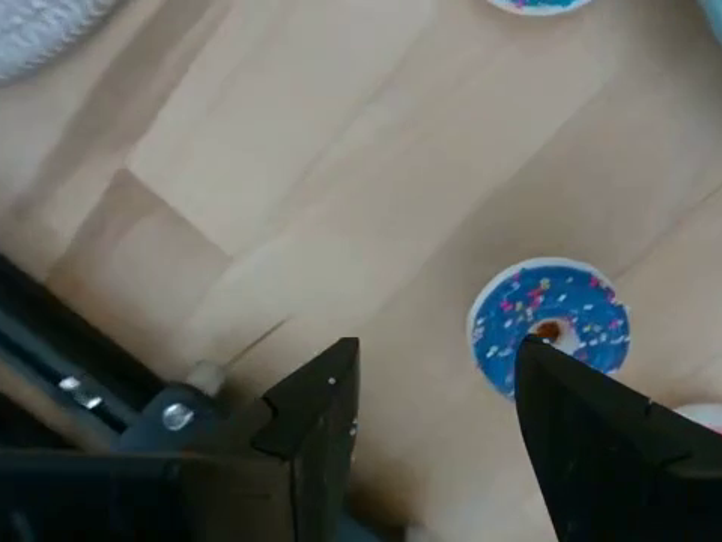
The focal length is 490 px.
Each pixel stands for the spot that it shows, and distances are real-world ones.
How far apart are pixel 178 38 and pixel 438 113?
80 mm

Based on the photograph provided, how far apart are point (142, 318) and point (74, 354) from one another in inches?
0.95

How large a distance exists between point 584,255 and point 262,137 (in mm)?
108

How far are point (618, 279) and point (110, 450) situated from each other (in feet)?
0.603

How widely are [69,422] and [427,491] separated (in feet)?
0.479

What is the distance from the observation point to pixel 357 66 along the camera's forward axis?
0.142 meters

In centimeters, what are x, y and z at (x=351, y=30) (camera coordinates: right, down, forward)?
(-0.3, -6.9, 13.9)

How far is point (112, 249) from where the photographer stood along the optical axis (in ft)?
0.563

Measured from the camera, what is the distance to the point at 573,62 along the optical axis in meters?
0.134

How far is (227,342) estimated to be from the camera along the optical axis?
178mm

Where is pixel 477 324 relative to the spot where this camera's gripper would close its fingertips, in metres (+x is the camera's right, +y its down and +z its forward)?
(0.022, -0.004, 0.041)

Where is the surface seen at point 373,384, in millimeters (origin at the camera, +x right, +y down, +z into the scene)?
(5, 41, 176)

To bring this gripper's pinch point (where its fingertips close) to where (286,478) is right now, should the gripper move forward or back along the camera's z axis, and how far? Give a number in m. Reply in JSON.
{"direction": "back", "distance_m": 0.044}

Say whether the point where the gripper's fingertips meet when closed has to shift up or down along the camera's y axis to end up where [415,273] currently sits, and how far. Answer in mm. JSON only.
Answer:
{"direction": "up", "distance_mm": 19}

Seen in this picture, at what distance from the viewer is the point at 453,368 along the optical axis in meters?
0.170

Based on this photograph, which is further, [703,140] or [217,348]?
[217,348]

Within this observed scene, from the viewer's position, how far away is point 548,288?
14.4cm

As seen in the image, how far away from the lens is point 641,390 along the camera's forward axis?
0.164m

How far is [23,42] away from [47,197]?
0.048m

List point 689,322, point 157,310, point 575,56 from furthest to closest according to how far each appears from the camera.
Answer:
point 157,310 > point 689,322 > point 575,56

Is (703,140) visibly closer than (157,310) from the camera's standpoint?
Yes

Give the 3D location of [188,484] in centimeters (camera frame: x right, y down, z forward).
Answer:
(-1.4, 1.7, 4.0)

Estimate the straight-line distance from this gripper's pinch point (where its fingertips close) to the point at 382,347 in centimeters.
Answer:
6.2

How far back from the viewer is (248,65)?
0.479ft

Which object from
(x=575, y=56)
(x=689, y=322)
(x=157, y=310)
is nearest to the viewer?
(x=575, y=56)

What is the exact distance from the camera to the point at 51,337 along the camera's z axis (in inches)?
6.63
